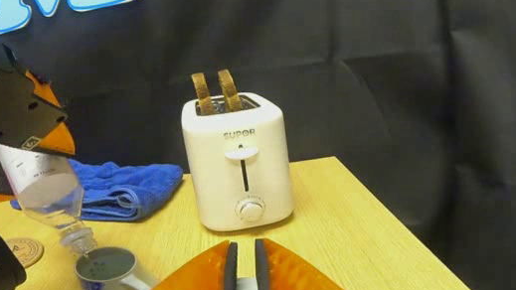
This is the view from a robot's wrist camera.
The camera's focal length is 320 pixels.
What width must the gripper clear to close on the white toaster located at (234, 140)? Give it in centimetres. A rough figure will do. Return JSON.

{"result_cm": 12}

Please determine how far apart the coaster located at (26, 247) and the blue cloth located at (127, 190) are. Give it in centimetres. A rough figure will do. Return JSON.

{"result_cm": 18}

